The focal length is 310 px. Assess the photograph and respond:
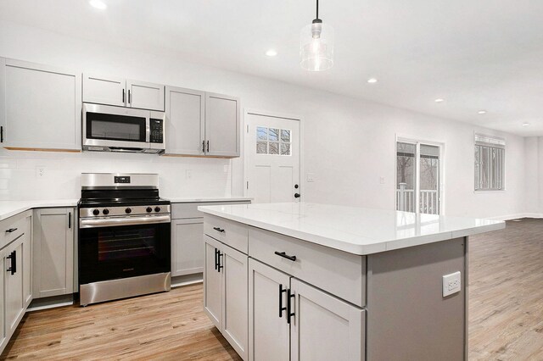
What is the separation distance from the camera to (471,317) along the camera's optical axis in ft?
8.39

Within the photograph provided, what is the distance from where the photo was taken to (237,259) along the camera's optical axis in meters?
1.85

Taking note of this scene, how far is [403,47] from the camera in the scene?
11.4 ft

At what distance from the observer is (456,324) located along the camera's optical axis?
1352 millimetres

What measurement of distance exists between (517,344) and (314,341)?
1822mm

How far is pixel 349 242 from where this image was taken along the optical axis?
100 centimetres

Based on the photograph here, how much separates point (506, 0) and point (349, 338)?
2.98 meters

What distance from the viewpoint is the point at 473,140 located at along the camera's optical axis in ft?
25.7

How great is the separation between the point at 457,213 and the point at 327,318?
299 inches

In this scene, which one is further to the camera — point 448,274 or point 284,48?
point 284,48

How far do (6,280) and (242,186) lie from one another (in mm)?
2708

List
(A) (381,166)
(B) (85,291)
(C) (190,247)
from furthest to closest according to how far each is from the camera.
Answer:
(A) (381,166), (C) (190,247), (B) (85,291)

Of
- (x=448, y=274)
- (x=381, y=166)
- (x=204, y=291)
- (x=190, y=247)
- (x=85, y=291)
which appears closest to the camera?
(x=448, y=274)

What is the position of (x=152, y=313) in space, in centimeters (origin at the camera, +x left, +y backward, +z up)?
(101, -266, -114)

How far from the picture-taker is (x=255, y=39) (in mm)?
3301

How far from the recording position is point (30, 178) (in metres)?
3.11

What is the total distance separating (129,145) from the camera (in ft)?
10.6

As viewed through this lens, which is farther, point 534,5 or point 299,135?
point 299,135

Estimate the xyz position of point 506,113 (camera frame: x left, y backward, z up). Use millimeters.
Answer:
(-4908, -6543, 1411)

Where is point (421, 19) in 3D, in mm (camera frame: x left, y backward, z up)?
(-1368, -2857, 1477)

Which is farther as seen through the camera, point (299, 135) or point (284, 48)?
point (299, 135)

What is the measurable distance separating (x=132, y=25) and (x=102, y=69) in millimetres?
716

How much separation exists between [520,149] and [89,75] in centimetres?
1140
